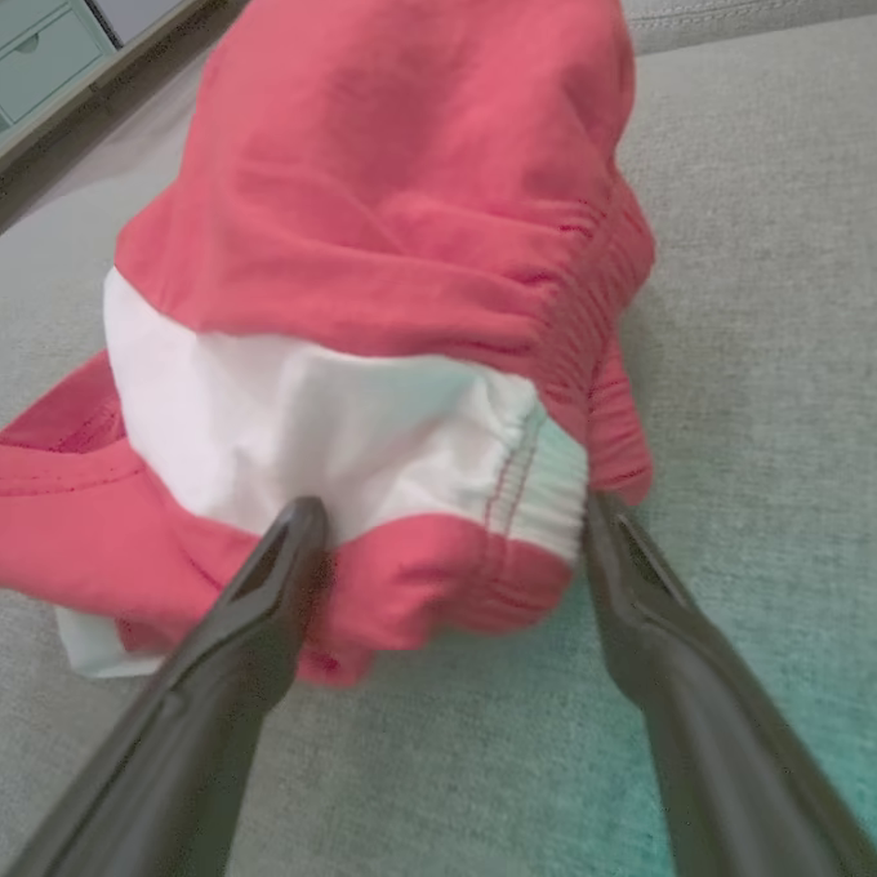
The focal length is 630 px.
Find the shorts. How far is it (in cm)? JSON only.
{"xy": [394, 143], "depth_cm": 11.0}
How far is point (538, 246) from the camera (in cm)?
10.0
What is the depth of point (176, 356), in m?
0.130
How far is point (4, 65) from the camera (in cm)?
167.2
